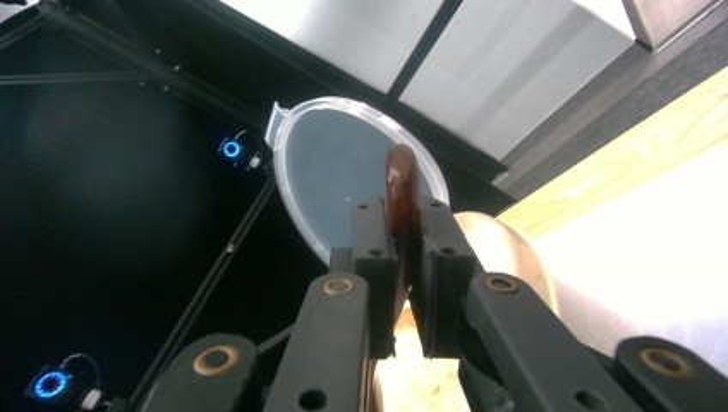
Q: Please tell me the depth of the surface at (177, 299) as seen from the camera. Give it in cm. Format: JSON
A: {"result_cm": 114.7}
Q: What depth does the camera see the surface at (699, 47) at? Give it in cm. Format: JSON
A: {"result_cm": 129.9}
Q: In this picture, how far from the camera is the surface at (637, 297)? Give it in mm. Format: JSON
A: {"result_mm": 263}
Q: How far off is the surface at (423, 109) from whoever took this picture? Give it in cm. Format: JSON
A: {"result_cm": 194.0}
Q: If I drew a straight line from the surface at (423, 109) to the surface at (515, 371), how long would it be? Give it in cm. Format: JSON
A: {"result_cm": 197.7}
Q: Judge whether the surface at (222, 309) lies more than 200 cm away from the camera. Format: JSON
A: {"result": false}
